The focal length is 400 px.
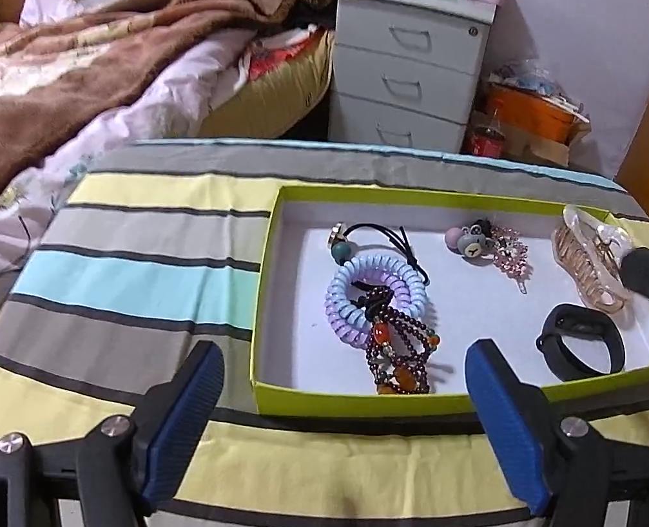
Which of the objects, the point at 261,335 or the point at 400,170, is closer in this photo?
the point at 261,335

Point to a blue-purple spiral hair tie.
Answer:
(348, 293)

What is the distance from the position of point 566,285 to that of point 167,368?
0.897 ft

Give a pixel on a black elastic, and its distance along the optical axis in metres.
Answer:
(393,238), 0.267 metres

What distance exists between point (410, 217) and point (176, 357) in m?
0.184

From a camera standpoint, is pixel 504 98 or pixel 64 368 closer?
pixel 64 368

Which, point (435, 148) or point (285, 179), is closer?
point (285, 179)

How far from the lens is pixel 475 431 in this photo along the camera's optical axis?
18.4 centimetres

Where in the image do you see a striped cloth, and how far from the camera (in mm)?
[123,286], 237 mm

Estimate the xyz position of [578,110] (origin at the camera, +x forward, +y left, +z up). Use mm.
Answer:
(1069, -859, 510)

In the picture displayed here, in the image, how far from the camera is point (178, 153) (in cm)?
35.1

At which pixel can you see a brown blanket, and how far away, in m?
(26, 106), 0.498 m

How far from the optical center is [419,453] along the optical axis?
177 millimetres

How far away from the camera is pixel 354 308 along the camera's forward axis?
0.213 m

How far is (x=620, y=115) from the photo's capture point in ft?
3.459

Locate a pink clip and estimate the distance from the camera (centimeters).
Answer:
(512, 258), 27.1 centimeters

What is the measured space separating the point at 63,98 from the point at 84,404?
0.640 m

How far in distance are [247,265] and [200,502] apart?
150mm

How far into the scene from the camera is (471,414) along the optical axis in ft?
0.630

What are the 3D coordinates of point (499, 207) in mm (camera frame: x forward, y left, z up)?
(276, -131, 42)

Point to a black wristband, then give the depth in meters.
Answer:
(581, 338), 0.223 meters

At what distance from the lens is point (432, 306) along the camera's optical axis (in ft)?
0.785

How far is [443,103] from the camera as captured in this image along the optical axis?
92.0 cm
